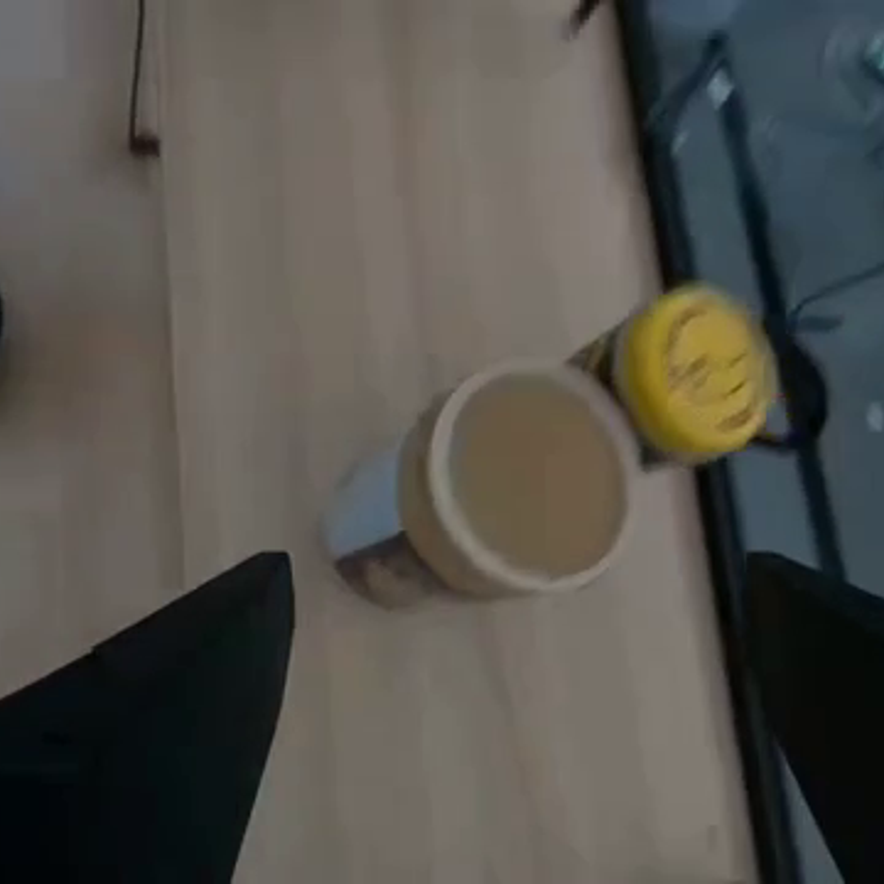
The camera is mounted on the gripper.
Input: Is the yellow jar @ (696, 376) positioned to the left or right of the gripper in this frame?
Output: Right
Input: tcp to the tan jar @ (507, 482) along the approach axis, how far
(Unit: millimetres)
Output: 88 mm
Input: find the forward offset of the yellow jar @ (696, 376) from the fingertips along the tool axis
(Unit: millimetres)
Output: 128 mm
